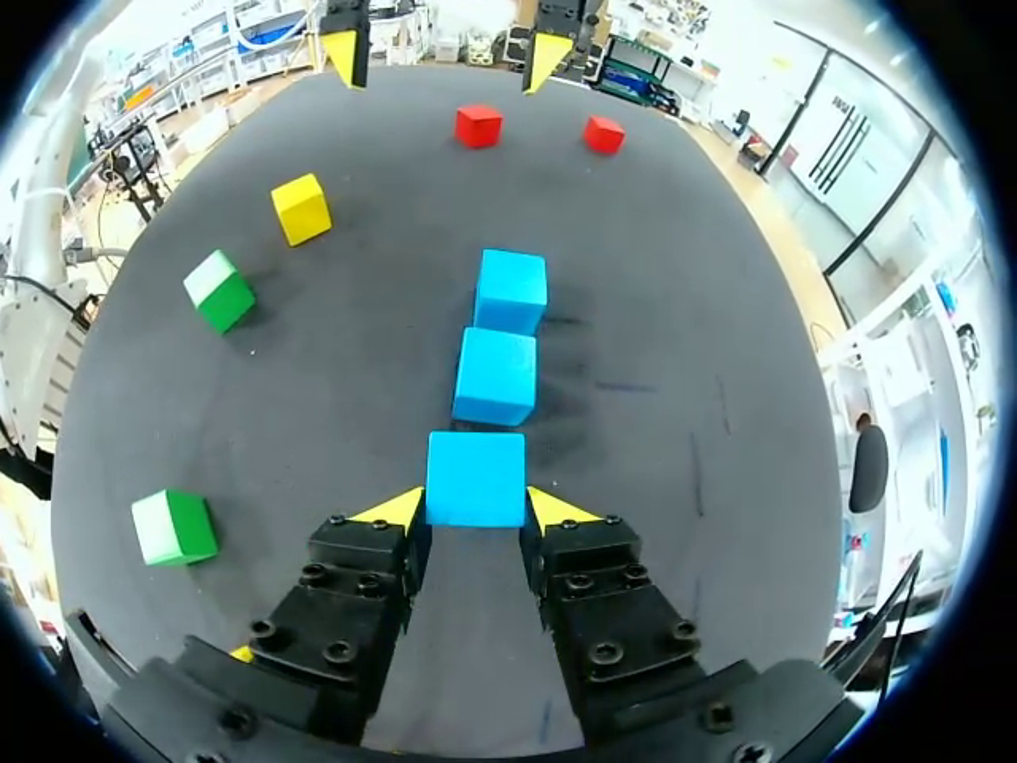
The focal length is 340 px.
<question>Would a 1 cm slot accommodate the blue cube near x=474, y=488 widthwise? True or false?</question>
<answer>False.</answer>
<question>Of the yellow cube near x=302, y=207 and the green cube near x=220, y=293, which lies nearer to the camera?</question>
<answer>The green cube.</answer>
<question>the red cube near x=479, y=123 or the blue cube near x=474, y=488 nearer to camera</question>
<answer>The blue cube.</answer>
